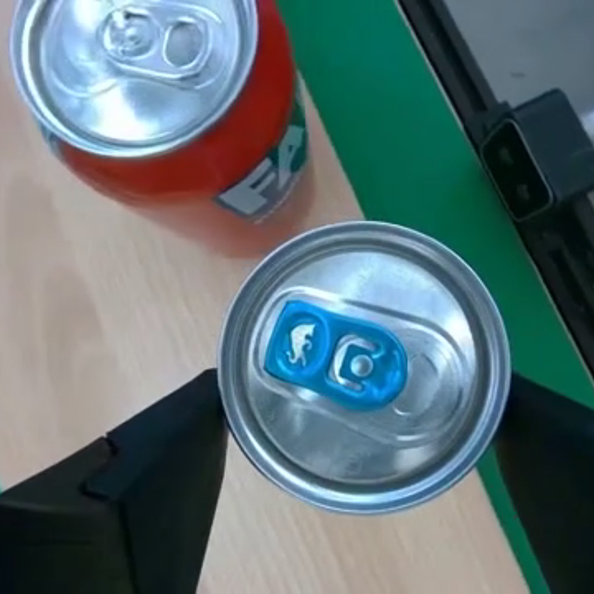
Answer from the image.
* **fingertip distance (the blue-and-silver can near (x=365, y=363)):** 1.4cm
